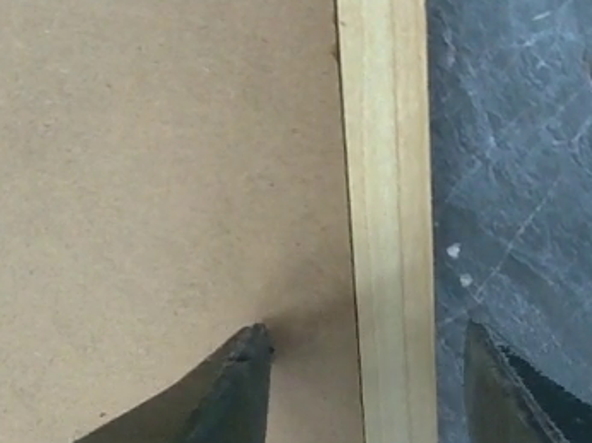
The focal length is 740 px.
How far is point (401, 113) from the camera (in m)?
0.14
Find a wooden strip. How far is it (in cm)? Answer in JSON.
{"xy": [384, 142], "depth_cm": 13.7}
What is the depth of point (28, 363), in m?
0.16
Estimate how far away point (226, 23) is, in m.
0.14
